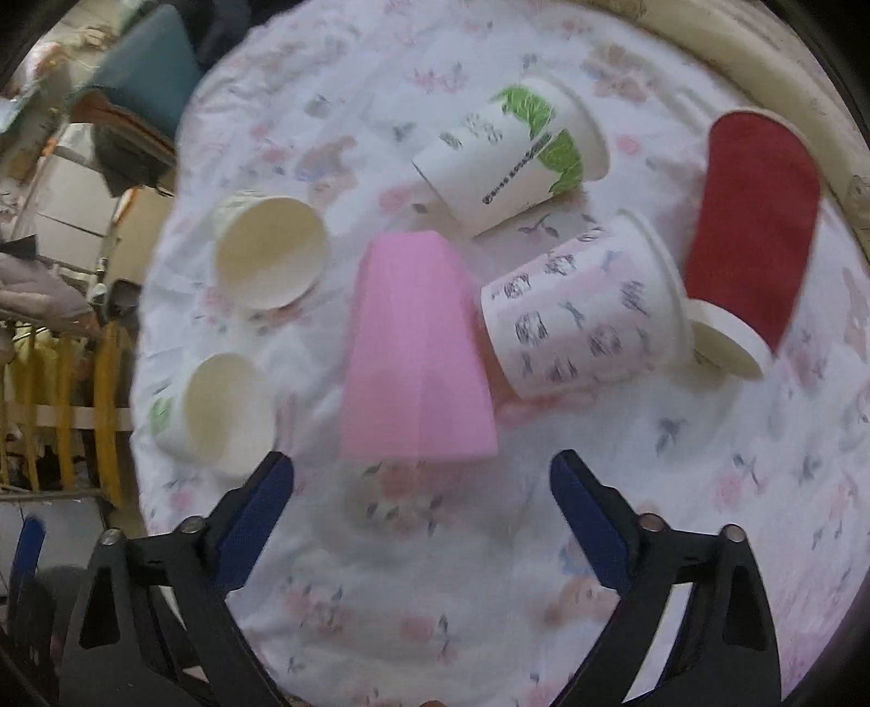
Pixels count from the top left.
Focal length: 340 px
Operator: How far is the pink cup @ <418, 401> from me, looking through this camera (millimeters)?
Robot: Around 114 mm.
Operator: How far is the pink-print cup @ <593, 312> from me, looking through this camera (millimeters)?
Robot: Around 101 mm.
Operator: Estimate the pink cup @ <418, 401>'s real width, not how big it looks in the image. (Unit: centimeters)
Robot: Around 4.9 cm.
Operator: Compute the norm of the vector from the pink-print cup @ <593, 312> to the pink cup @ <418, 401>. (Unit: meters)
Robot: Around 0.067 m.
